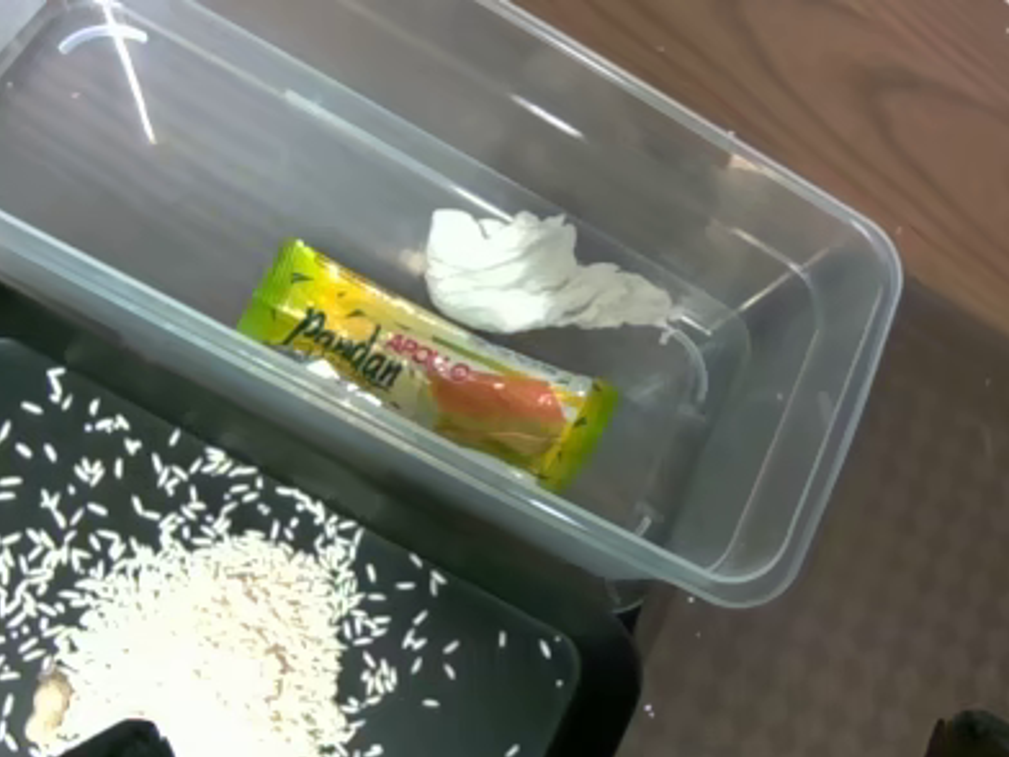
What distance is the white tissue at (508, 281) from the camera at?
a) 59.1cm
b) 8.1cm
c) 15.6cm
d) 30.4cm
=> d)
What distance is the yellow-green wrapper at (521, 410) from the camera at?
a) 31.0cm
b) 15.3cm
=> a)
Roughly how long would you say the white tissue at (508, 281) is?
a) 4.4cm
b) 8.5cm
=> b)
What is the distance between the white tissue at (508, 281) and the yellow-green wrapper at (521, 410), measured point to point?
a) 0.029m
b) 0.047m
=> b)
